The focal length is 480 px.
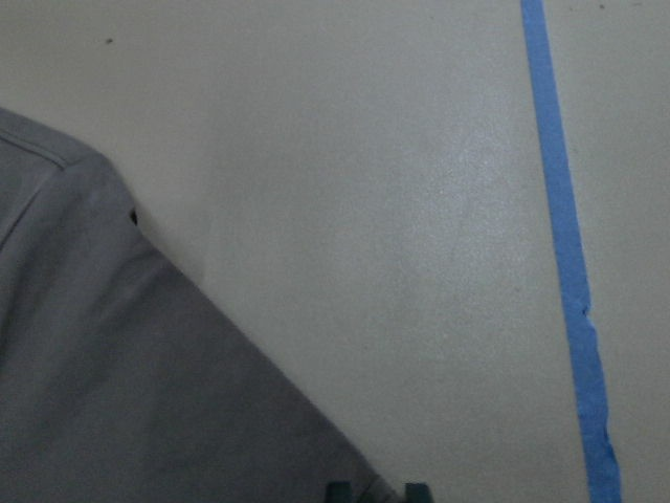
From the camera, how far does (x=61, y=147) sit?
23.0 centimetres

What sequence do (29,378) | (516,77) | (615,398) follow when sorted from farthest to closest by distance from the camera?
(516,77), (29,378), (615,398)

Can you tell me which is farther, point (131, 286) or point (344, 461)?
point (131, 286)

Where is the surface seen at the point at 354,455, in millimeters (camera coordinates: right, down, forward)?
(6, 69, 164)

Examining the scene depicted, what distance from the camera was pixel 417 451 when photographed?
0.532ft

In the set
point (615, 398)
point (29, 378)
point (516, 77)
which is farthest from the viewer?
point (516, 77)

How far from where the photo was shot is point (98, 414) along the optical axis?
179 millimetres

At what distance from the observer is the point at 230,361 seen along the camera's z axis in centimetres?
18.1

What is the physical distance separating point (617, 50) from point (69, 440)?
27.8 cm

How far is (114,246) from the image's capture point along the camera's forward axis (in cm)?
20.6

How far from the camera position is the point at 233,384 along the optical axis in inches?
7.00

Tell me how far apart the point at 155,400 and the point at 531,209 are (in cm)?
16.2

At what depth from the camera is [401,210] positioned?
19.9 cm

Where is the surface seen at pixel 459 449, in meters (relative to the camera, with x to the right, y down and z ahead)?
(0.041, 0.066, 0.161)

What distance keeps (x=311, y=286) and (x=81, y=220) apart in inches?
4.25

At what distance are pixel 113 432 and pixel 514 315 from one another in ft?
0.498

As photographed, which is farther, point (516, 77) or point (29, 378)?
point (516, 77)

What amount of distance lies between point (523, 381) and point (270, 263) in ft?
0.340

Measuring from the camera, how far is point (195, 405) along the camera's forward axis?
6.95 inches

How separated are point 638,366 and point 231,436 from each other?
14.2cm

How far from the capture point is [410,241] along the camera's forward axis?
192mm

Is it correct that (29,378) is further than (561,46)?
No

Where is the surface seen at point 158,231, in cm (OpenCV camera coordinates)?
(-7.6, -0.8, 20.8)
